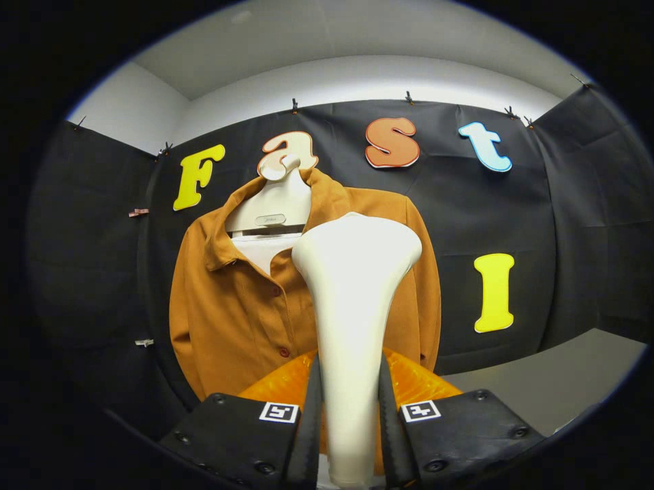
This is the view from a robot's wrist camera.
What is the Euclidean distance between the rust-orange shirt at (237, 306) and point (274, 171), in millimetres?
Straight line: 240 millimetres.
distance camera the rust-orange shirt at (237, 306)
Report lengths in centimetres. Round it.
About 29 centimetres from the camera.
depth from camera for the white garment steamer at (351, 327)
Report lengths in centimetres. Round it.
Its depth is about 11 centimetres.
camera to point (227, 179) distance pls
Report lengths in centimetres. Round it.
Close to 77 centimetres.
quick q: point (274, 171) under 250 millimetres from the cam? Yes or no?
No
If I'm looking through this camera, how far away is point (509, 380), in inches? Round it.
Its depth is about 8 inches.
